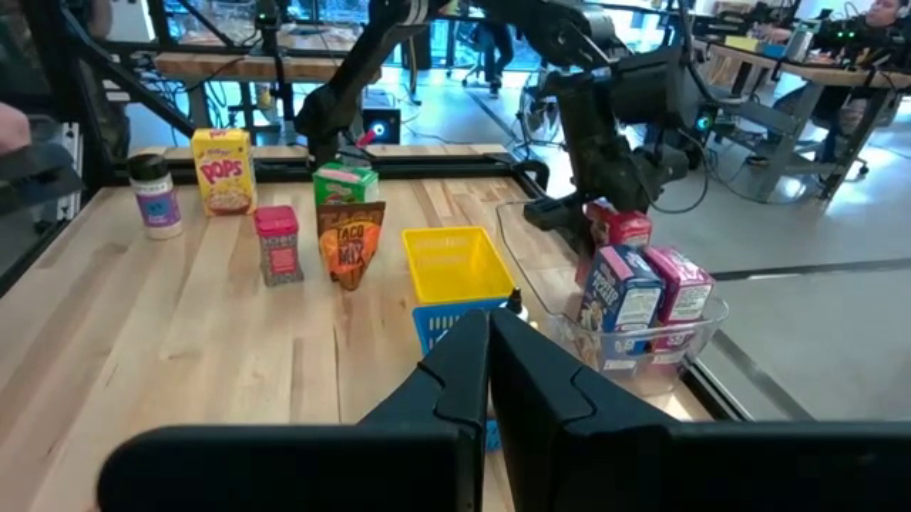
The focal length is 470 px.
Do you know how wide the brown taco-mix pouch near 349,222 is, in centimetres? It measures about 6.8 centimetres.
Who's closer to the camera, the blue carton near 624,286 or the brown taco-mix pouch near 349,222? The blue carton is closest.
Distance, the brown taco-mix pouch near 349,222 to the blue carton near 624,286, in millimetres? ~311 millimetres
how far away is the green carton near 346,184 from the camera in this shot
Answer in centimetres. Somewhere near 57.4 centimetres.
